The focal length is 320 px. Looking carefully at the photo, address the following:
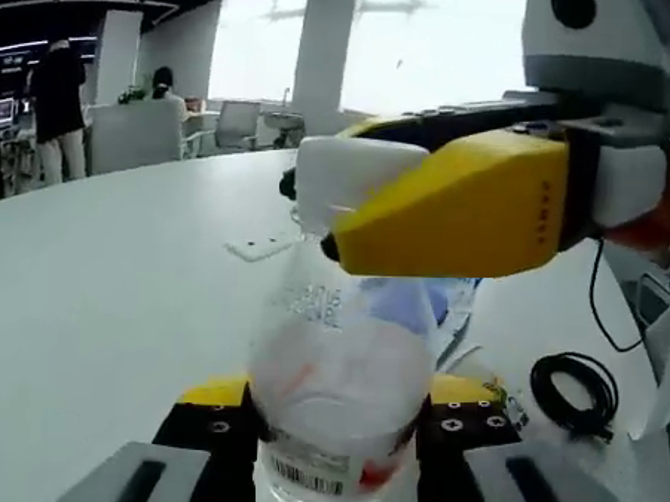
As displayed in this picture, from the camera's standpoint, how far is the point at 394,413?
0.255 ft

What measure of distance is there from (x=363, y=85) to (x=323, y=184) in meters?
3.051

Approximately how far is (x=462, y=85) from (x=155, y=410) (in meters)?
2.750

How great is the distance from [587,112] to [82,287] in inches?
17.35

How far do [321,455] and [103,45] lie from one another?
6019 mm

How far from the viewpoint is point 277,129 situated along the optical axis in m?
2.991

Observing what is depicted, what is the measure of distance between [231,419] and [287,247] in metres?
0.367

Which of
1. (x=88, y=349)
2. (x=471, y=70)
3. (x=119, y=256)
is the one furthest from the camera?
(x=471, y=70)

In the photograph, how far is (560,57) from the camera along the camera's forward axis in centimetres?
8.6

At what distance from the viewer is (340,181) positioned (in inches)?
2.50

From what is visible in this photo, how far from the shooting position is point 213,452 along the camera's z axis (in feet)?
0.206

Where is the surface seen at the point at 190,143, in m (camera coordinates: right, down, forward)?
(-1.548, -1.141, 2.961)

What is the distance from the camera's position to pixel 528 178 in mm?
48

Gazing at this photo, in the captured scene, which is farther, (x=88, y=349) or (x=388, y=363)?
(x=88, y=349)

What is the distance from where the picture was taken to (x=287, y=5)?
2803mm

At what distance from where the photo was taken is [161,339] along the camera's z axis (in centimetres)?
24.1

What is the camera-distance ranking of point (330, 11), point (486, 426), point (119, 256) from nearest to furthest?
point (486, 426), point (119, 256), point (330, 11)

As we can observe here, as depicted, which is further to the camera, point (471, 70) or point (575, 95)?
point (471, 70)

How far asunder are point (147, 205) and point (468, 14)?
2778 mm

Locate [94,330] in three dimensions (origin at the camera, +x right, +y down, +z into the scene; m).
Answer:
(-0.226, 0.077, 0.223)

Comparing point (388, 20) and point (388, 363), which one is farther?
point (388, 20)

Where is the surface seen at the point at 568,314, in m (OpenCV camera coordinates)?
(0.344, 0.097, 0.363)

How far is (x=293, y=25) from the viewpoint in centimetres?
285.2
